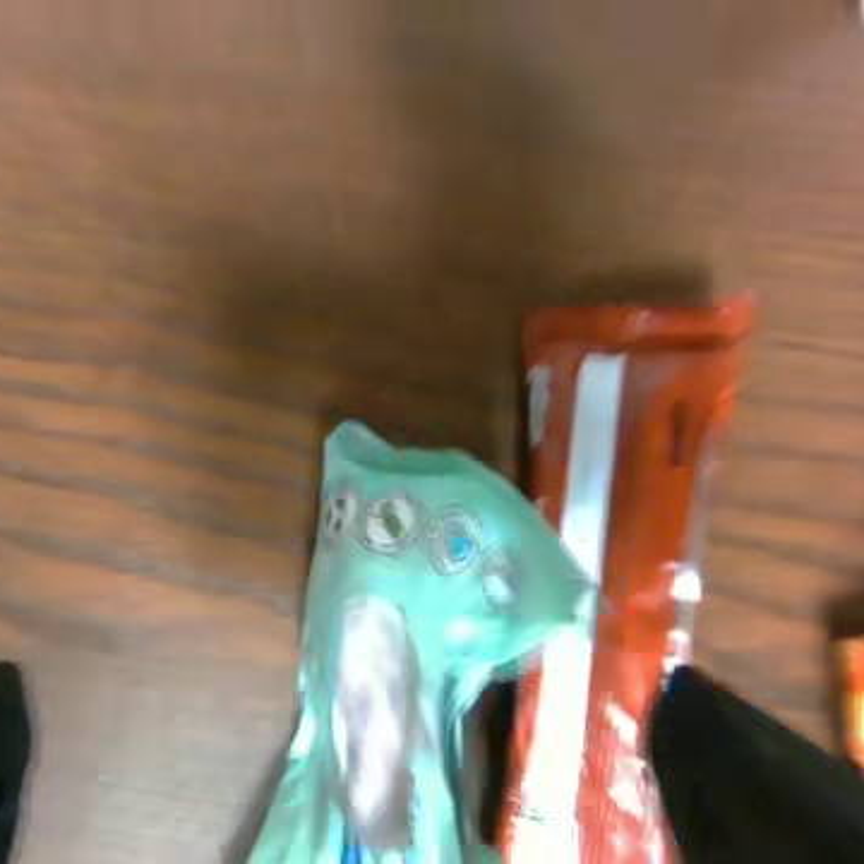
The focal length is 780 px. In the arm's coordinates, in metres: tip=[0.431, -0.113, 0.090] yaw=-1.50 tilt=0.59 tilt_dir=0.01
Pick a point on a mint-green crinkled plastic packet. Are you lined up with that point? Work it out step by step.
Mint-green crinkled plastic packet: pixel (442, 586)
Where the gripper would land: (317, 646)
Offset right in the image ≈ 0.024 m
Offset up in the image ≈ 0.012 m
Image right, in the arm's axes = (cos(yaw), sin(yaw)) = (cos(-1.50), sin(-1.50)) = (0.071, -0.997)
Image up, in the arm's axes = (-sin(yaw), cos(yaw)) = (0.997, 0.071)
Move = offset right × image right + offset up × image up = 0.024 × (0.071, -0.997) + 0.012 × (0.997, 0.071) = (0.014, -0.023) m
New position = tip + move = (0.431, -0.113) + (0.014, -0.023) = (0.445, -0.136) m
Distance to move = √(0.014² + (-0.023)²) = 0.027 m
Lined up (within 0.02 m)? 0.027 ≥ 0.02, so no
